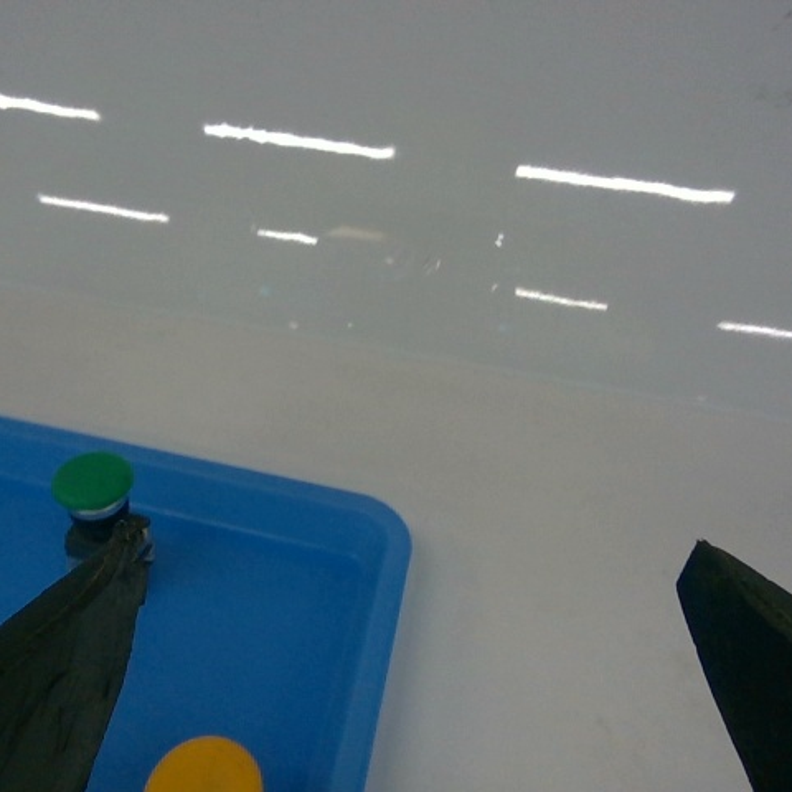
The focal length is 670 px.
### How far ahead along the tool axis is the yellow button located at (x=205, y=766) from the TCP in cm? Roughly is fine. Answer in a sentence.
That'd be 6cm.

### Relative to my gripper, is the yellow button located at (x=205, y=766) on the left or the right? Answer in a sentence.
That's left.

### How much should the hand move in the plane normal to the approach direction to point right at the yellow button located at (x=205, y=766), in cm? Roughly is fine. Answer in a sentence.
Go 6cm to the left and 15cm down.

